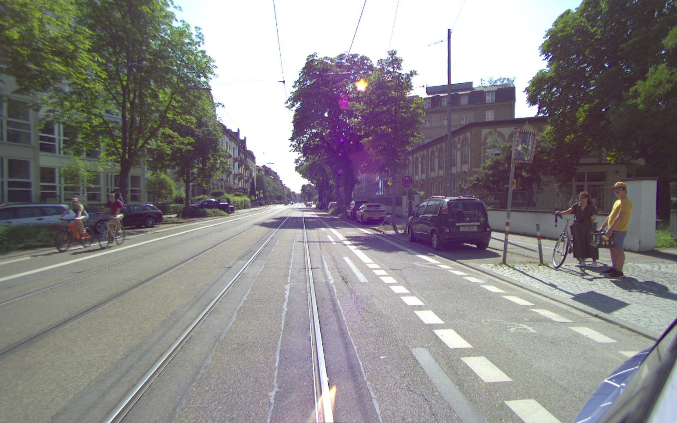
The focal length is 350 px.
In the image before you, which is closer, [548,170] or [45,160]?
[548,170]

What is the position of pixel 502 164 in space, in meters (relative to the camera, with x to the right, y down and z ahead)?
(11.86, -2.90, 24.56)

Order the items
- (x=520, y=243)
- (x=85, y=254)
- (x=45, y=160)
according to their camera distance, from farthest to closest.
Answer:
1. (x=45, y=160)
2. (x=520, y=243)
3. (x=85, y=254)

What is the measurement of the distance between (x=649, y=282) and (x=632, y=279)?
0.28 m

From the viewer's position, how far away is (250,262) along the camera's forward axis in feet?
28.2

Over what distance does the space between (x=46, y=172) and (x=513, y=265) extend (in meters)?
41.1

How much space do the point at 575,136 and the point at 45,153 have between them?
3865 cm

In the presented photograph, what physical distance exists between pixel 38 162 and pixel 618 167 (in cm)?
4311

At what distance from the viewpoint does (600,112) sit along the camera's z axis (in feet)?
65.1

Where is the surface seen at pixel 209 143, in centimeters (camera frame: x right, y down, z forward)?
(-1232, -606, 3463)

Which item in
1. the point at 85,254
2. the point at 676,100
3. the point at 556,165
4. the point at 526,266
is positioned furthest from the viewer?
the point at 556,165

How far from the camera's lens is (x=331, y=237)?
14.3m

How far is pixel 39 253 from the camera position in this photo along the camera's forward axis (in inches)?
423

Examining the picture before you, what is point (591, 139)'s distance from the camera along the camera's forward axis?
1978 cm

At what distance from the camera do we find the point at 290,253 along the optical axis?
988 centimetres

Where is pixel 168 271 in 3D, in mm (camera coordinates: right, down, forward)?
(-3485, 1298, 7365)

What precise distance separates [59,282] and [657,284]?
10.8 meters

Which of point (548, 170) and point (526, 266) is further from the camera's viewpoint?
point (548, 170)

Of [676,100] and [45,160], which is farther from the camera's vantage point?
[45,160]

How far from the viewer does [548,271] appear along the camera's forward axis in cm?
739

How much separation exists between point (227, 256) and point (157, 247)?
3.49m

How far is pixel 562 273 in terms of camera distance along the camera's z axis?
23.5 ft

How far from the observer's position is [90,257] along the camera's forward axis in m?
9.68
